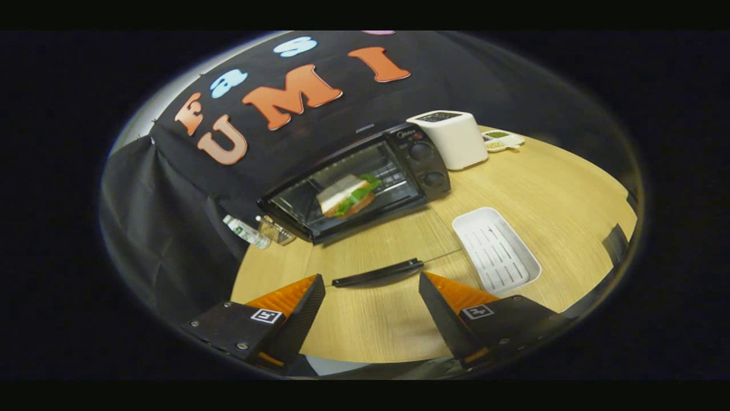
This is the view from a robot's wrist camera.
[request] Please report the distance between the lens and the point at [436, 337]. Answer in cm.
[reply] Somewhere near 17.3 centimetres.
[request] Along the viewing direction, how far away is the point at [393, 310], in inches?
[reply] Approximately 9.2 inches.
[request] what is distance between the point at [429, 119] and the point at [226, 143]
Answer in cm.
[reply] Close to 88.5 centimetres.
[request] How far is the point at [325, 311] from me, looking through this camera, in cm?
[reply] About 28.4 centimetres from the camera.
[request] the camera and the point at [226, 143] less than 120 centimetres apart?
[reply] yes
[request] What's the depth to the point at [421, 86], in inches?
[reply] Around 21.7 inches.
